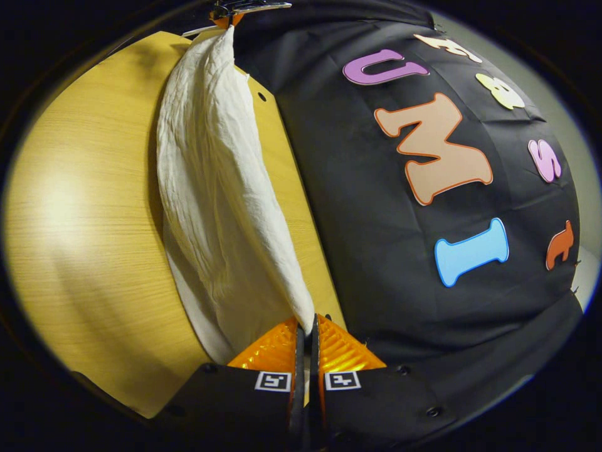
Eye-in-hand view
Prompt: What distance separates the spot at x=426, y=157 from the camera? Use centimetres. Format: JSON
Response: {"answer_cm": 49.8}

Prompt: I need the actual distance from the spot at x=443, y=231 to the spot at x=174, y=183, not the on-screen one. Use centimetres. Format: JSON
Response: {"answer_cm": 63.8}

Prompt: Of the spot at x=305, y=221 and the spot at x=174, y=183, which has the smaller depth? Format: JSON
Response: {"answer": "spot at x=174, y=183"}

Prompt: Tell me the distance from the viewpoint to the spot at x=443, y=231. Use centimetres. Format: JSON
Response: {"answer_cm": 49.2}

